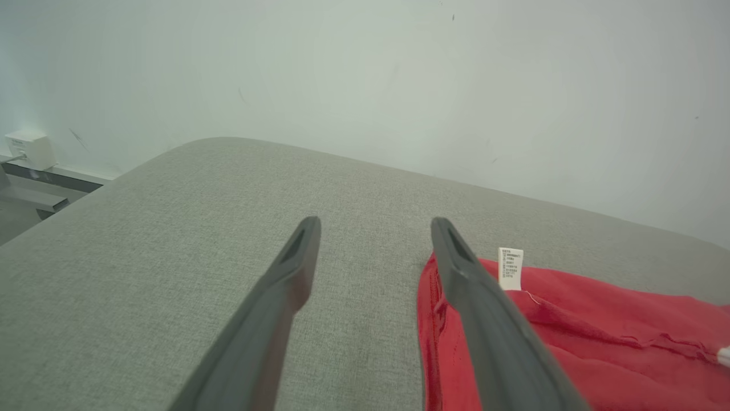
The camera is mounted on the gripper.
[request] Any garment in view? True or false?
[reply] True
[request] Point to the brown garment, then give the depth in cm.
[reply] Not found
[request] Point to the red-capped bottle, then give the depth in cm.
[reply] Red-capped bottle not found
